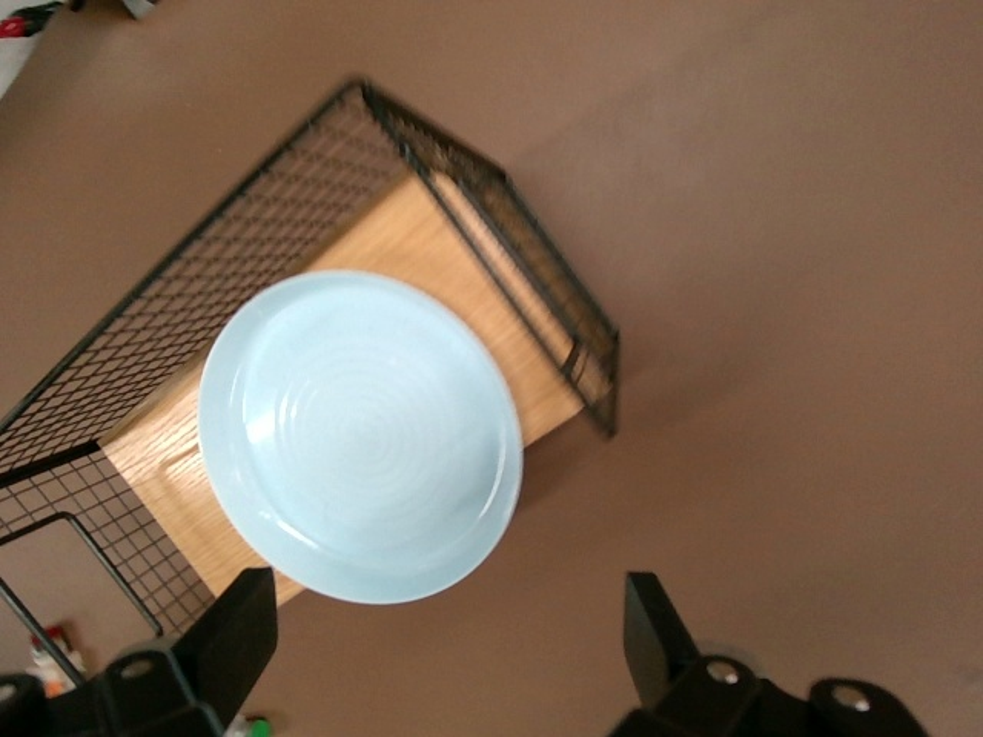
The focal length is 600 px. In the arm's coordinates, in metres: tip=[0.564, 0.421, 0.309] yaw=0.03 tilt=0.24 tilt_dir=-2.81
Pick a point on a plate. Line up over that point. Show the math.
Plate: at (360, 436)
Spot straight below the gripper: (540, 431)
Error right in the picture ≈ -0.097 m
Error up in the picture ≈ -0.006 m
Picture right, in the arm's axes = (cos(yaw), sin(yaw)) = (cos(0.03), sin(0.03)) = (1.000, 0.030)
Picture up, in the arm's axes = (-sin(yaw), cos(yaw)) = (-0.030, 1.000)
Move = error right × picture right + error up × picture up = -0.097 × (1.000, 0.030) + (-0.006) × (-0.030, 1.000) = (-0.097, -0.009) m
Goal = tip + move = (0.564, 0.421) + (-0.097, -0.009) = (0.467, 0.412) m
Distance to move = √((-0.097)² + (-0.009)²) = 0.097 m
Lined up before moving (within 0.02 m)? 0.097 ≥ 0.02, so no
